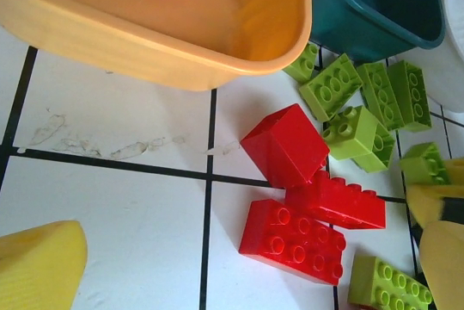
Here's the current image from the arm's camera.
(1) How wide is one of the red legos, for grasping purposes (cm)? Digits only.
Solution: 3.0
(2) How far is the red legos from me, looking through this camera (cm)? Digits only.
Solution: 19.8
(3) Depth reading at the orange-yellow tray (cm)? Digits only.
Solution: 22.2
